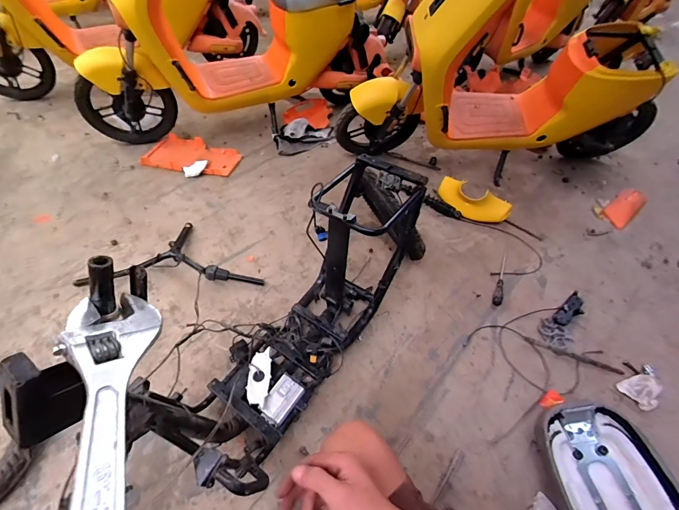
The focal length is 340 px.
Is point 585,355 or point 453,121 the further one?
point 453,121

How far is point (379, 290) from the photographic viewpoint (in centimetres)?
99.8

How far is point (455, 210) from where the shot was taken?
1.425 m

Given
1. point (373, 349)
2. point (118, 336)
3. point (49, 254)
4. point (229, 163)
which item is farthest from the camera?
point (229, 163)

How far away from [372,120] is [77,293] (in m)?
1.240

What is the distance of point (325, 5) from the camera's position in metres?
1.455

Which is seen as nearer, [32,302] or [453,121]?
[32,302]

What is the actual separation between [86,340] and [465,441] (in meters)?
0.874

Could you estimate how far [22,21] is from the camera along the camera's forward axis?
4.902ft

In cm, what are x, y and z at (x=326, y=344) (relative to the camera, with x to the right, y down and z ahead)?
(-3.5, 24.5, 93.1)

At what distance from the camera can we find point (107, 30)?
178.0 cm

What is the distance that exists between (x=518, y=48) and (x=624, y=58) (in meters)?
1.017

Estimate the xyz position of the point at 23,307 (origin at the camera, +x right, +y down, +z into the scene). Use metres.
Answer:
(-0.977, 0.163, 1.055)

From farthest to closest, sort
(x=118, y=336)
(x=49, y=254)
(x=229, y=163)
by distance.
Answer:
1. (x=229, y=163)
2. (x=49, y=254)
3. (x=118, y=336)

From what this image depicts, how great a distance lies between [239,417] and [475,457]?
590 mm

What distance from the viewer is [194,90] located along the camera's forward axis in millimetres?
1434

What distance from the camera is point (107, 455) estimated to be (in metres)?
0.277

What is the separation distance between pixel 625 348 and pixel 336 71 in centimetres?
168.1

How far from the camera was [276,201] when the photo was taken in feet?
4.749

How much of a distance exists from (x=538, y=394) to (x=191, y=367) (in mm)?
977

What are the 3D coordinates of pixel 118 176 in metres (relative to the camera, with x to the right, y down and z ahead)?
(-0.952, -0.338, 1.470)

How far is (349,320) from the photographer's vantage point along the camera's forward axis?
1091 mm

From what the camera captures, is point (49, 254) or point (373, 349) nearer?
point (373, 349)
